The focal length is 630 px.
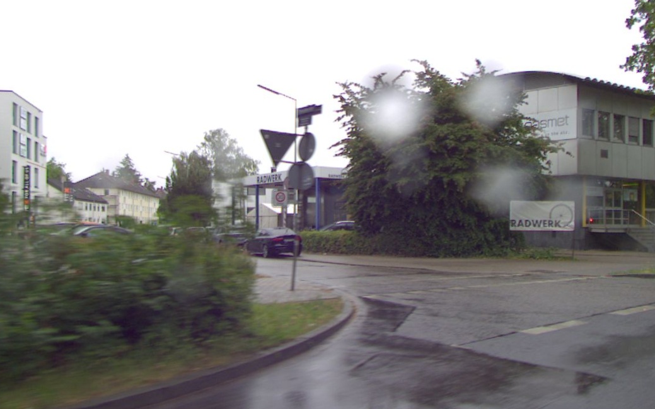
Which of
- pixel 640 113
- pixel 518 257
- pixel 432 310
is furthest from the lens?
pixel 640 113

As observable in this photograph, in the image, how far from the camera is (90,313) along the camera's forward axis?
6.06 meters

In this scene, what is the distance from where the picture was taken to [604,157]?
34.9 m

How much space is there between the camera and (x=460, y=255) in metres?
26.9

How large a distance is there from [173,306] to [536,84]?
110 ft

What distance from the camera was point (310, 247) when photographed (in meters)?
33.4

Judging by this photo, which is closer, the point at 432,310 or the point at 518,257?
the point at 432,310

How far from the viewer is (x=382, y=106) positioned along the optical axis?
30.5 metres

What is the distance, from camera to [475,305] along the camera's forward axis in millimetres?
10601

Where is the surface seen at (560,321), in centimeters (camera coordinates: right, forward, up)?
(332, 920, -161)

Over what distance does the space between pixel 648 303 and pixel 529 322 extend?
142 inches

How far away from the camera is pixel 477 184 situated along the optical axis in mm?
26534

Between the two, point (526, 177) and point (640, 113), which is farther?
point (640, 113)

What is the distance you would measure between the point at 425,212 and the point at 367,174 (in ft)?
10.9

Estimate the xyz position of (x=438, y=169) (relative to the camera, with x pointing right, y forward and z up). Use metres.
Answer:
(4.47, 25.79, 1.38)

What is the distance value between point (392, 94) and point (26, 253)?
2698 centimetres

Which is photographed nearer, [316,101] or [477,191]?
[316,101]

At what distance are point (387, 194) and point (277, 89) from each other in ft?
35.6

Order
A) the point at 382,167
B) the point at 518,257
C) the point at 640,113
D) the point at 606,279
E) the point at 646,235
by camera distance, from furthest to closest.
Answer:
the point at 640,113 > the point at 646,235 > the point at 382,167 > the point at 518,257 > the point at 606,279

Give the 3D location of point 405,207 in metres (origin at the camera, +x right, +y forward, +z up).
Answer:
(3.35, 27.26, -0.10)

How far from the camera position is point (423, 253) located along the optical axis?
27.5m

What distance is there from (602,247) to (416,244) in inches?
511

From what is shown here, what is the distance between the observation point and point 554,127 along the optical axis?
34801 mm
